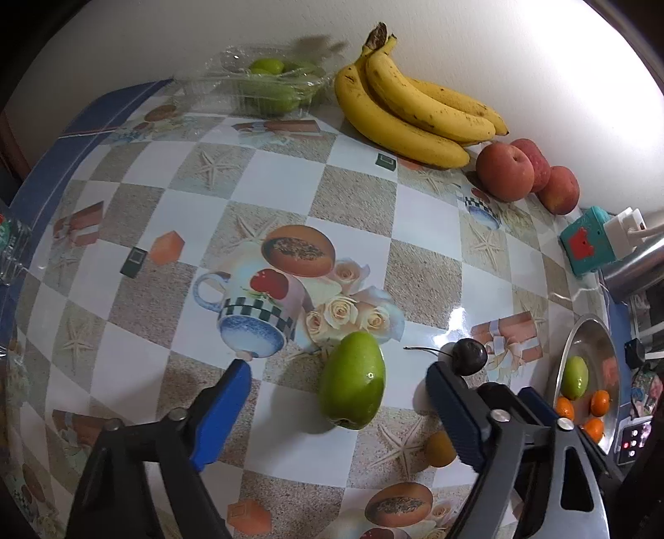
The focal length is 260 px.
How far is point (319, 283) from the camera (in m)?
0.175
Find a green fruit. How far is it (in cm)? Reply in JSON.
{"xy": [351, 384], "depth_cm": 12.5}
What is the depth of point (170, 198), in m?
0.175
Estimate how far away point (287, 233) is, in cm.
18.2
